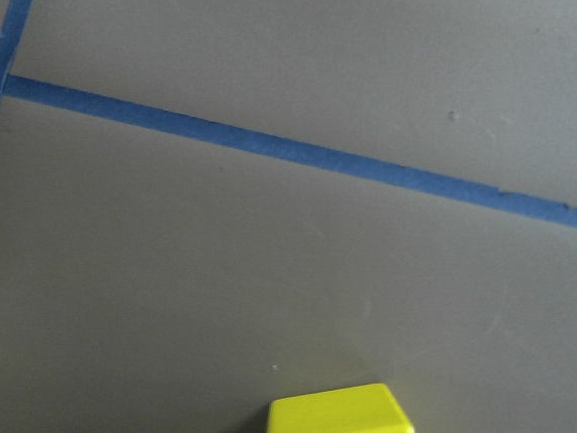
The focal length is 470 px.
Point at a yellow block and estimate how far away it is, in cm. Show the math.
Position in the image: (367, 408)
Endpoints: (270, 408), (400, 408)
Apparent size = 400 − 270 = 130 px
Physical size ≈ 5.3 cm
Depth = focal length × physical size / apparent size = 470 × 5.3 / 130 = 19.2 cm
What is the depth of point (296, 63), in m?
0.214
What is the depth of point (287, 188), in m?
0.208
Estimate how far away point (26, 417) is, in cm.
19.6
